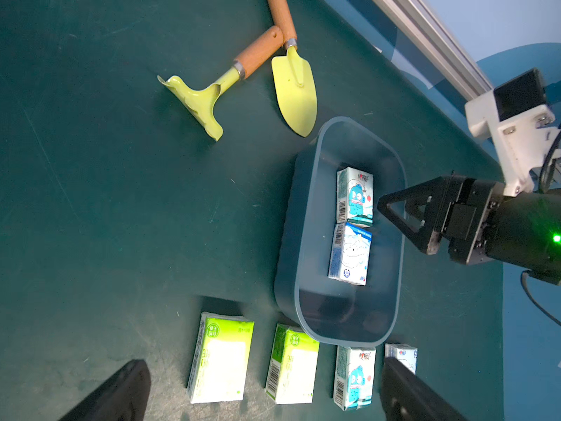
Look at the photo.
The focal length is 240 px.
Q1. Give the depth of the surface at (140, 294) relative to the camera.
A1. 8.2 inches

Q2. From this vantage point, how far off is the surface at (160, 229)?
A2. 8.8 inches

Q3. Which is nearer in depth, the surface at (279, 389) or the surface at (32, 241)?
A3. The surface at (32, 241)

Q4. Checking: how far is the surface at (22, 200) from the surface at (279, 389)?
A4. 11.2 inches

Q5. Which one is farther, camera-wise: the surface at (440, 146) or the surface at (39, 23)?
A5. The surface at (440, 146)

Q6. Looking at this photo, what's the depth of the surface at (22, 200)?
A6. 6.8 inches

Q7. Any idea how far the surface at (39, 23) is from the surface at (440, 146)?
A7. 25.0 inches

